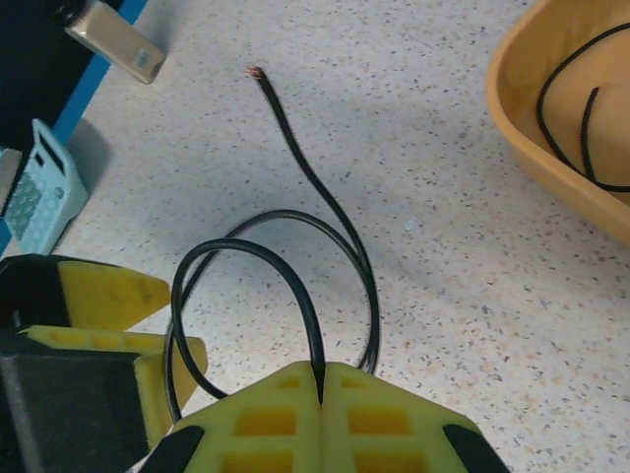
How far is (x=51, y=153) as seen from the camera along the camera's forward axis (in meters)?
0.430

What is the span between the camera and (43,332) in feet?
0.418

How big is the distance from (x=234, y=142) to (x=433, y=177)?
0.187 metres

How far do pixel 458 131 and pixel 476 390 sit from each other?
0.549ft

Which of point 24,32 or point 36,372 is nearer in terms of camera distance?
point 36,372

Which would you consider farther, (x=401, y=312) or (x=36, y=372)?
(x=401, y=312)

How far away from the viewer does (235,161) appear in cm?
35.0

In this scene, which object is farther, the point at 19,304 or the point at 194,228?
the point at 194,228

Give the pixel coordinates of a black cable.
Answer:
(340, 236)

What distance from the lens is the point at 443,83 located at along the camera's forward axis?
0.279 metres

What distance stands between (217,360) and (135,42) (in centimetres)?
34.3

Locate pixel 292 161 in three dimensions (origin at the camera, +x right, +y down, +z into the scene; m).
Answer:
(-0.020, -0.066, 0.321)

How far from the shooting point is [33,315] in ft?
0.669

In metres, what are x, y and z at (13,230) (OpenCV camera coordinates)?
(-0.374, -0.013, 0.471)

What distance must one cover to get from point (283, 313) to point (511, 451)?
164mm

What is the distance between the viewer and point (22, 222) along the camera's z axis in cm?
46.1

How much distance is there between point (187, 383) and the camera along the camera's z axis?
5.66 inches

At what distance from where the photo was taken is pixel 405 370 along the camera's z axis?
240 mm
